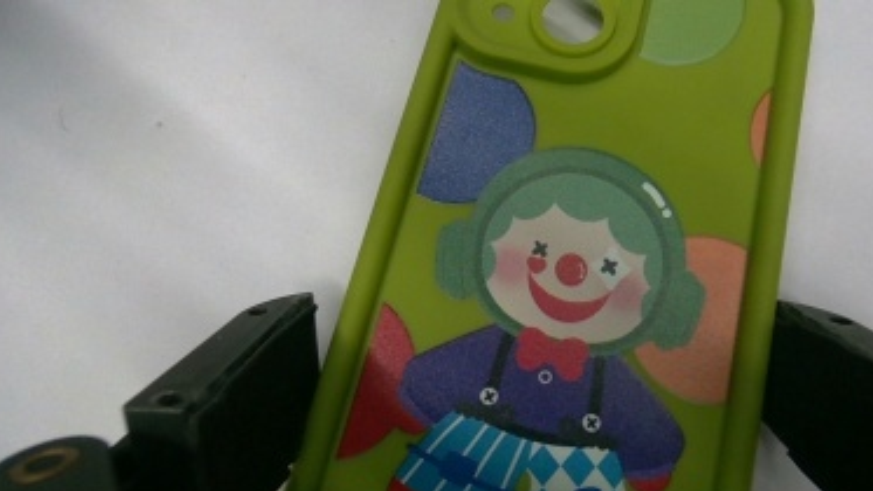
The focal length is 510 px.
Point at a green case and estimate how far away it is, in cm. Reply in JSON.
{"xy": [532, 426], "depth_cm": 8.7}
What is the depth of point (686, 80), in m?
0.10
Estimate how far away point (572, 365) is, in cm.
8.9
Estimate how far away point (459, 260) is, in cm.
9.4
